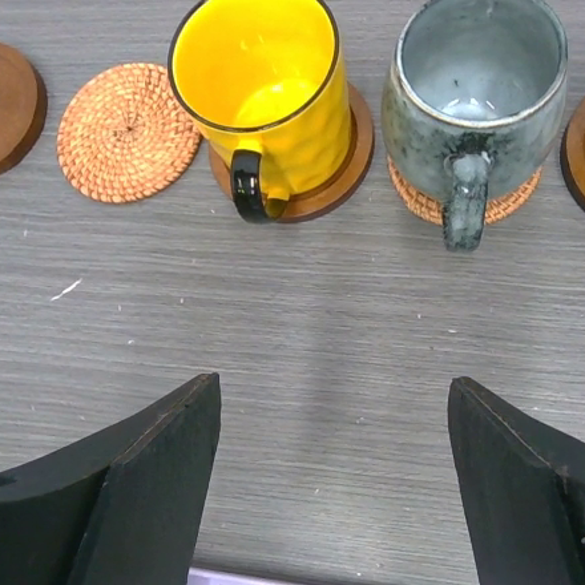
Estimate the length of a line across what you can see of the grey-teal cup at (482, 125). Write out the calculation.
True span: about 8.9 cm
Edges: (382, 125), (560, 125)
Span in pixels = 560 - 382 = 178 px
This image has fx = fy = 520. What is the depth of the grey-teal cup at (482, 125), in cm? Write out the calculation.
Depth = focal length * true span / span in pixels = 520 * 8.9 / 178 = 26.0 cm
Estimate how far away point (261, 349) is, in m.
0.326
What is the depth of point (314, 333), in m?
0.324
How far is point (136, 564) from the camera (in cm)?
9.0
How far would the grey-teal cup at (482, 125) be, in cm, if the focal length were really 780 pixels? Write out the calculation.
Depth = focal length * true span / span in pixels = 780 * 8.9 / 178 = 39.0 cm
